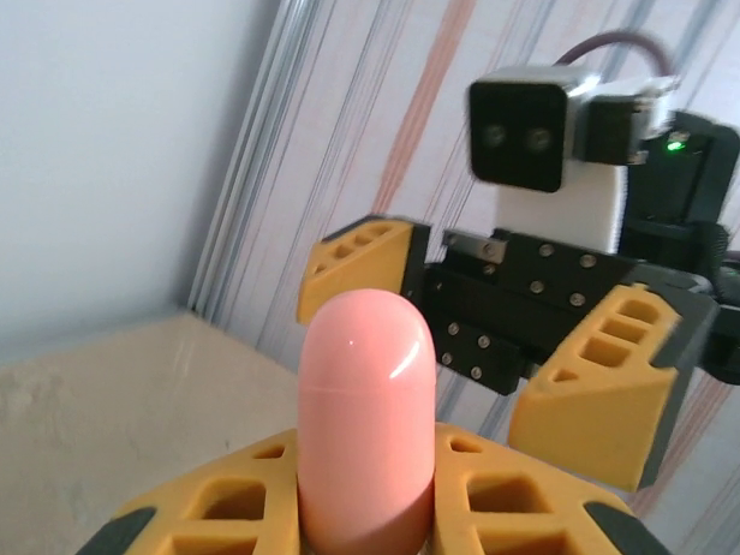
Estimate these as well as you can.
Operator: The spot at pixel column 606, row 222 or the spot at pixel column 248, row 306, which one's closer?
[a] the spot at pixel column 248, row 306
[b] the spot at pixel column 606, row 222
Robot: b
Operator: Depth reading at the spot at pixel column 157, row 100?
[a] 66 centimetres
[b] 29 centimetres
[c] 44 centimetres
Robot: a
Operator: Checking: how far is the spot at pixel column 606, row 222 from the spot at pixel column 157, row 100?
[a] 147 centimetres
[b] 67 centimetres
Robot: b
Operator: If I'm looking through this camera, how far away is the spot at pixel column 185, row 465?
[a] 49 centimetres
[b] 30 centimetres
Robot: a
